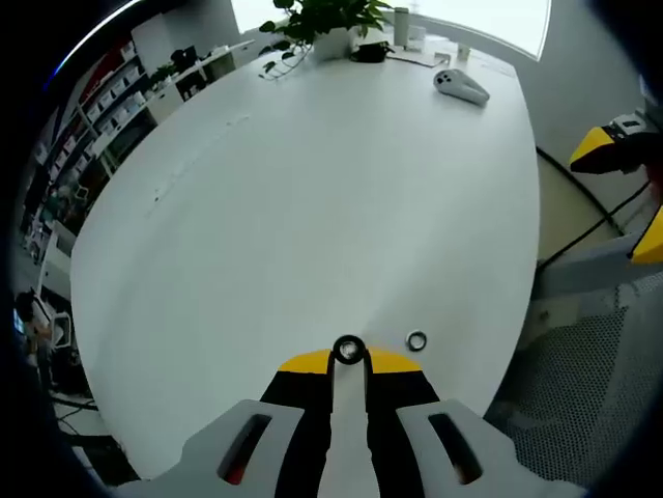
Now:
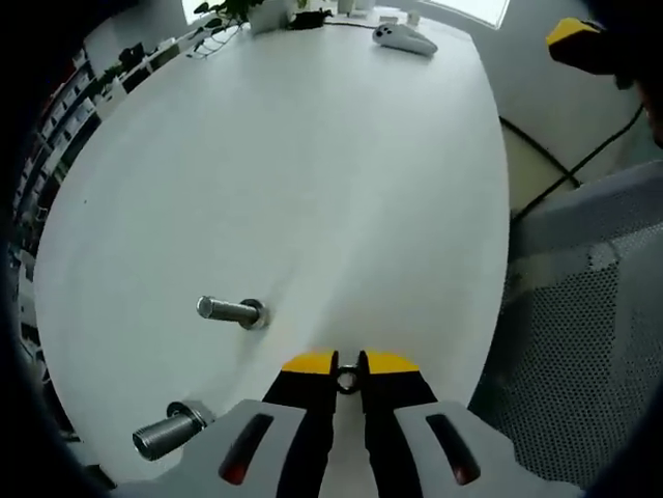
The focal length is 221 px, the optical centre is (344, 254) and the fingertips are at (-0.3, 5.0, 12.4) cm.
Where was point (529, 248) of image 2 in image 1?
[551, 292]
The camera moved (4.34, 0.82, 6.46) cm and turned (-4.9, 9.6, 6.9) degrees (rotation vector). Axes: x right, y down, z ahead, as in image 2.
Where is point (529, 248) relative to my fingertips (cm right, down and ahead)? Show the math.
Match in image 1: (551, 292)
Lens distortion: too large to triangulate
Depth by eye ≈ 14.8 cm
Right of the camera ≈ 16.9 cm
Down from the camera ≈ -0.5 cm
Offset = (right, down, depth) - fingertips = (16.9, -0.5, 14.8) - (-0.3, 5.0, 12.4) = (17.2, -5.5, 2.4) cm
Would closing now pinch that exact spot? no
